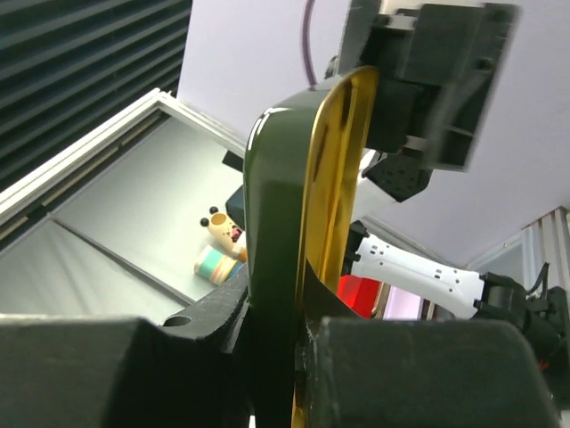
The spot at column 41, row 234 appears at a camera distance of 2.32 meters.
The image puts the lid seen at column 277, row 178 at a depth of 0.08 meters.
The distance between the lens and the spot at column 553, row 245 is 0.65 meters.
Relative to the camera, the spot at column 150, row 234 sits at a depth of 2.55 meters.
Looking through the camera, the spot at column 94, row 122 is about 2.42 meters away.
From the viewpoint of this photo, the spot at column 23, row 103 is 1.92 meters away.
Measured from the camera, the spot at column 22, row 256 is 2.23 meters away.
